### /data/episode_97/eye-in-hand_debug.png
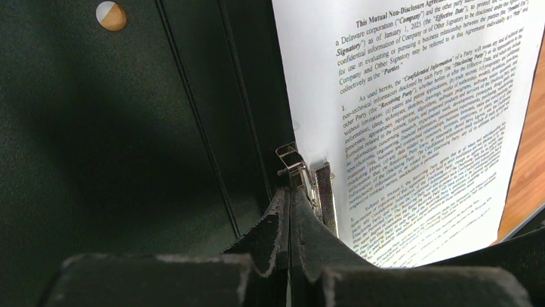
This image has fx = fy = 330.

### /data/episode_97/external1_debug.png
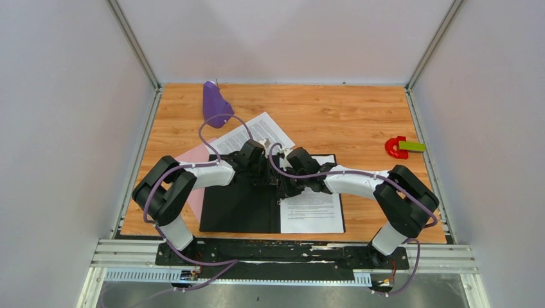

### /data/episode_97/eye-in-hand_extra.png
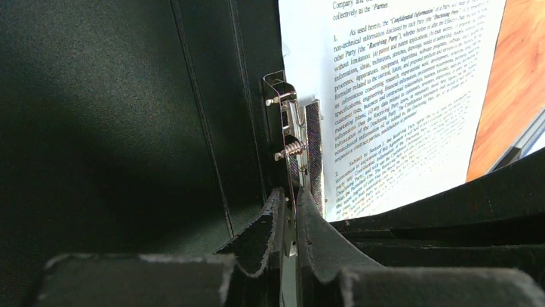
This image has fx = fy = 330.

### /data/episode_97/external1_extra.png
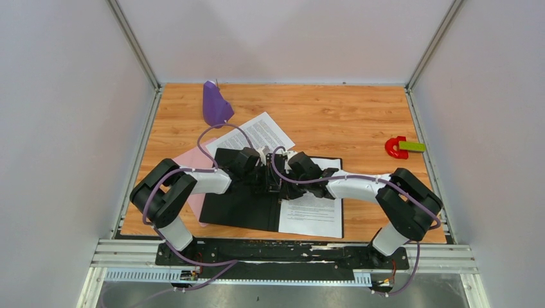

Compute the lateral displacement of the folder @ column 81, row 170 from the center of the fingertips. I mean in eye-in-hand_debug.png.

0.065 m left.

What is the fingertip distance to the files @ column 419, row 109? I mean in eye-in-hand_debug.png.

About 0.096 m.

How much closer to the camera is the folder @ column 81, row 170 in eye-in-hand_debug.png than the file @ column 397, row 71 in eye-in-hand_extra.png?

0.082 m.

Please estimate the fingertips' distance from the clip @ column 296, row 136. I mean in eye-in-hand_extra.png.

About 0.028 m.

